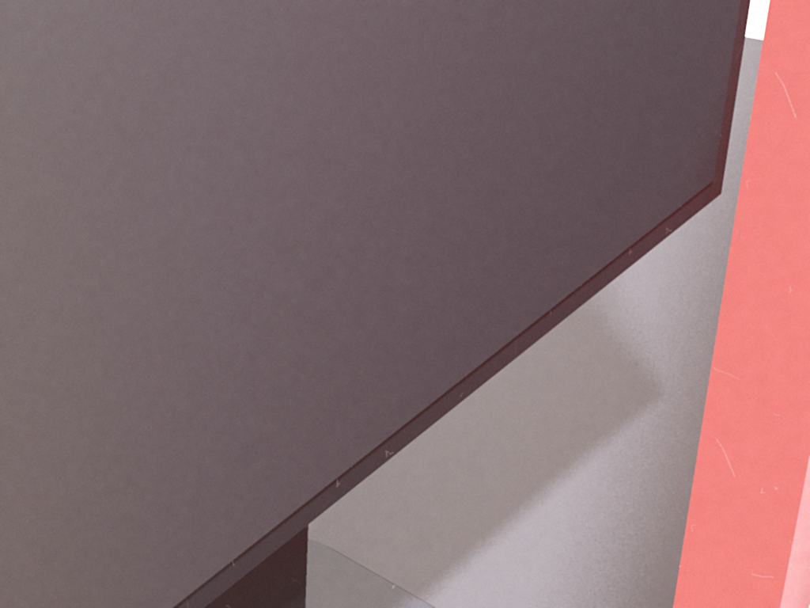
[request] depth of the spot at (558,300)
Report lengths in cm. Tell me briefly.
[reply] Roughly 85.2 centimeters from the viewpoint.
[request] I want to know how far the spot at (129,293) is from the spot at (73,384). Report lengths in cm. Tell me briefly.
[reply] Looks like 2.8 centimeters.
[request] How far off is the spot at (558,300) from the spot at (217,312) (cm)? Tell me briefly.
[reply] The distance is about 20.4 centimeters.
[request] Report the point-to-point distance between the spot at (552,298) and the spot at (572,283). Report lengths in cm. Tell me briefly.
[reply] They're about 1.2 centimeters apart.
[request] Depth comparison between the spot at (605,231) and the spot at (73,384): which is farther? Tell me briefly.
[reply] Looks like the spot at (605,231).
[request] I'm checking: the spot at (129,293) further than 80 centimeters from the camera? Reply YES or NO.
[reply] NO
